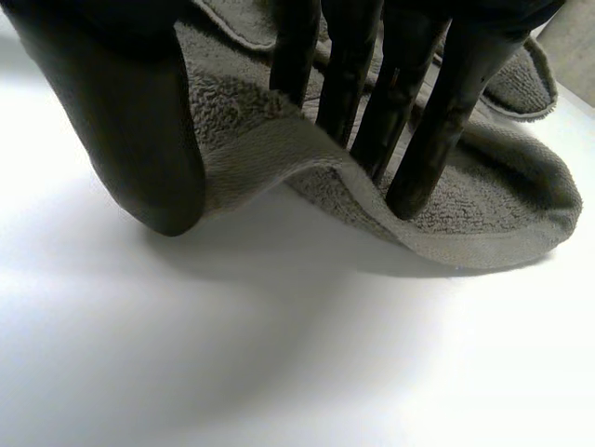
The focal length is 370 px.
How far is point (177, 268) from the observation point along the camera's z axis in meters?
0.124

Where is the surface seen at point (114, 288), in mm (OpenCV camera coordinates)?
(-56, 21, 115)

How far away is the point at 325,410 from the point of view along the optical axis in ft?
0.359

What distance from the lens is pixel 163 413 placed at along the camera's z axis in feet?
0.322

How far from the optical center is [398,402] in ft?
0.381

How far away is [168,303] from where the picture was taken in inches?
4.57

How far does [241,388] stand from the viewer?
0.107m

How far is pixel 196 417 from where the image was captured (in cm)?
9.9

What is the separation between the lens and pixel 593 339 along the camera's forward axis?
0.500 ft

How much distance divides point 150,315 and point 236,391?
0.035 meters

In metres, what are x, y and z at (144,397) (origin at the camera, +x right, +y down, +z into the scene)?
(-0.041, 0.048, 0.099)

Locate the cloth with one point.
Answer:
(482, 205)
